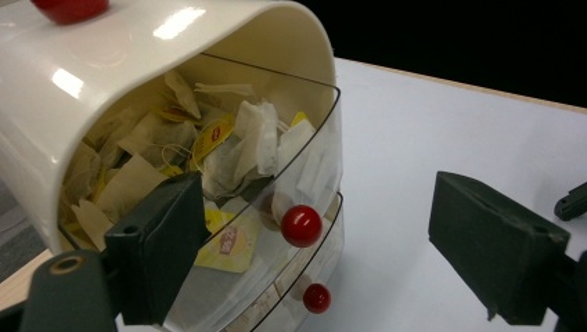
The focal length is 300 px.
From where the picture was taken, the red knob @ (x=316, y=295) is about 19 centimeters away.
